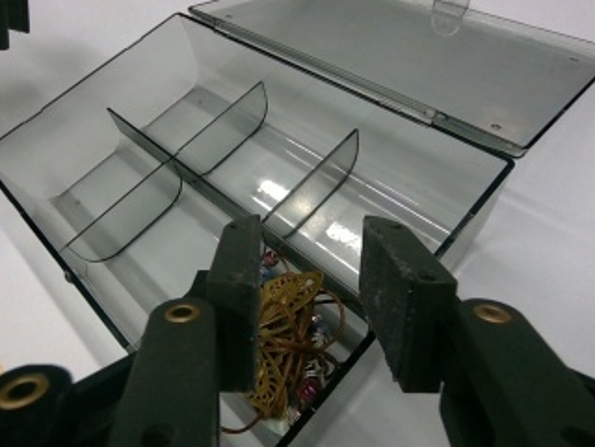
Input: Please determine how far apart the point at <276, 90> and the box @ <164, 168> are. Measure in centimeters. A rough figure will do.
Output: It's about 7cm.
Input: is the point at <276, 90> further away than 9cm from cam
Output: yep
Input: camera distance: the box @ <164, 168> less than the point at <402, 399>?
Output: nope
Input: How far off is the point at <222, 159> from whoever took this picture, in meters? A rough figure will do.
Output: Estimated at 0.21m.
